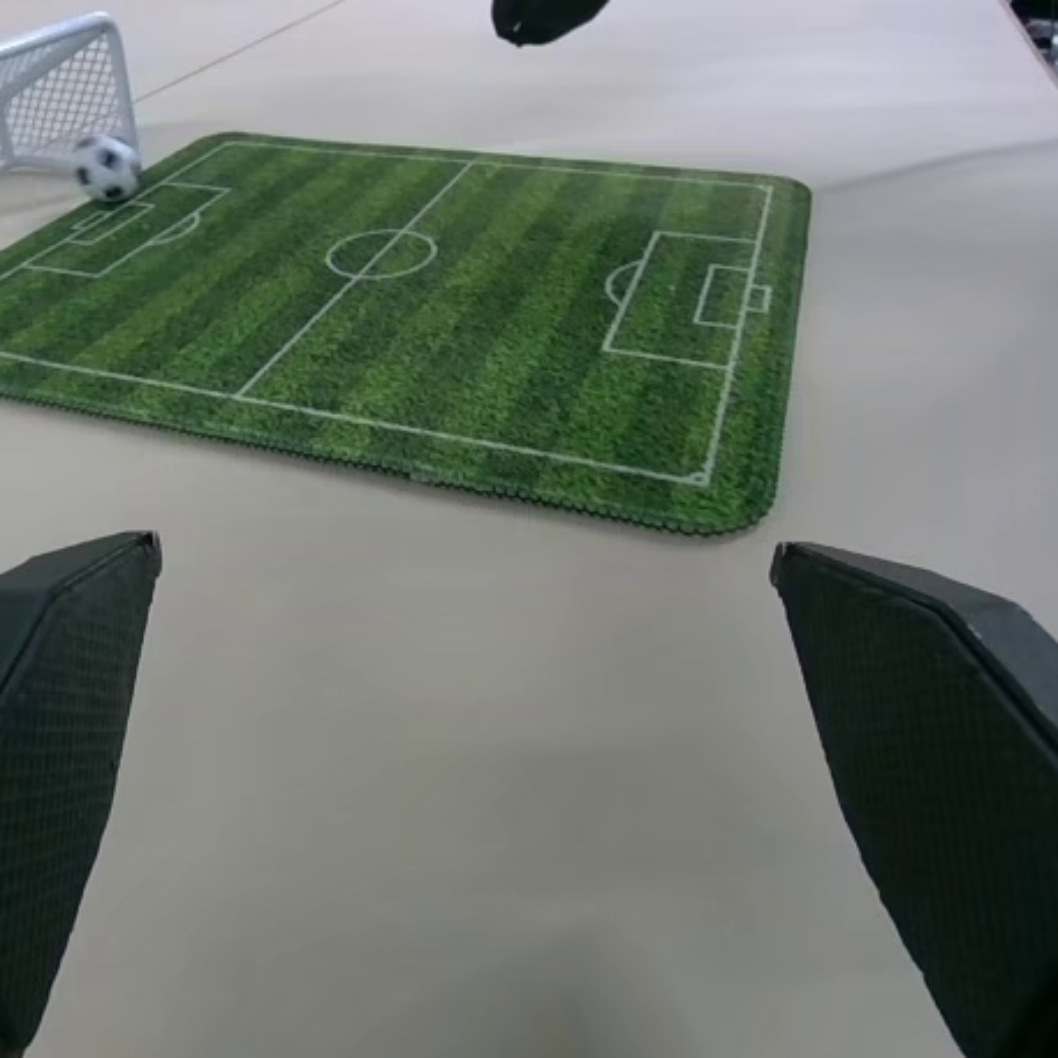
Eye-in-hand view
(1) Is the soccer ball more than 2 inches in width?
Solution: No.
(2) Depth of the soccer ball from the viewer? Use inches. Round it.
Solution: 12
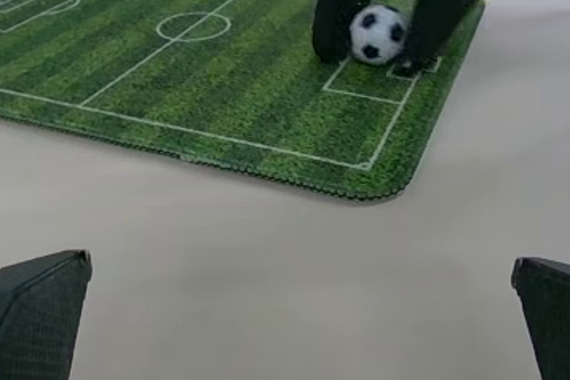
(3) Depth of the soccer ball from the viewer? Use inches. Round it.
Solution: 9
